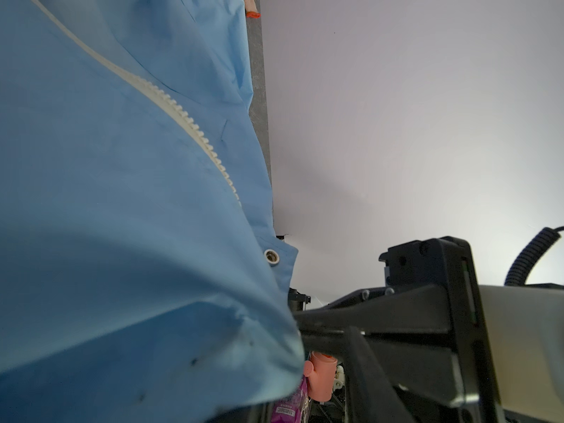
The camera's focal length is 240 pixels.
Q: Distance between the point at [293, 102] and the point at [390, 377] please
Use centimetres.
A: 70.2
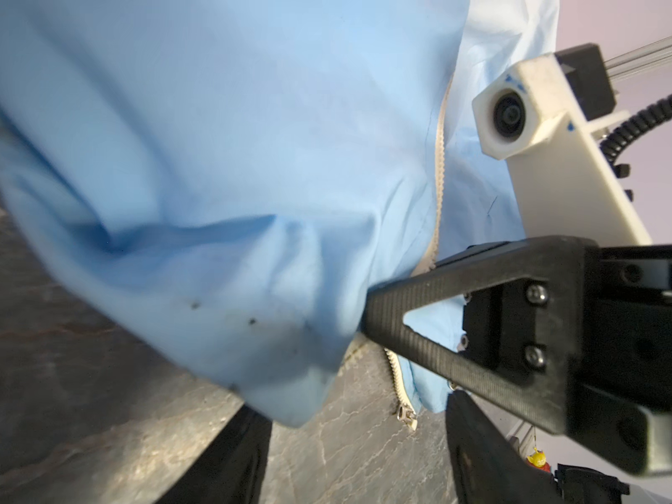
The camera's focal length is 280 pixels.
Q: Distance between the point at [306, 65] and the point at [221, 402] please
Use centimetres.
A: 12.7
